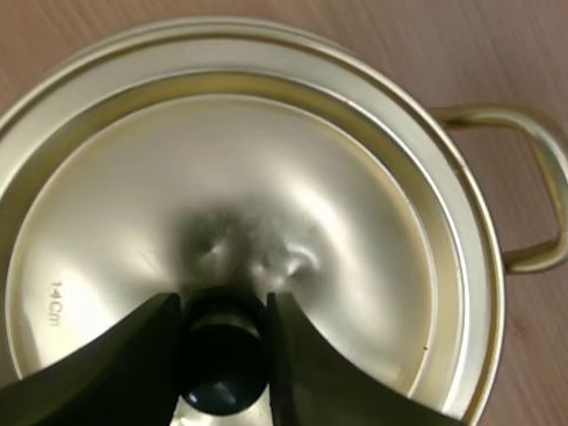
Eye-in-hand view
Seen from the camera, the black knob near (224, 358) lies at a depth of 115 mm.
The z-distance from the camera to the gold lid near (242, 183) is 138 mm.
The photo places the surface at (166, 9) at a depth of 190 mm.
The distance between the lens and the surface at (408, 366) is 147 mm.
The surface at (433, 85) has a depth from the camera of 204 mm.
In camera coordinates, the surface at (189, 79) has a depth of 133 mm.
In camera coordinates, the surface at (24, 338) has a depth of 140 mm.
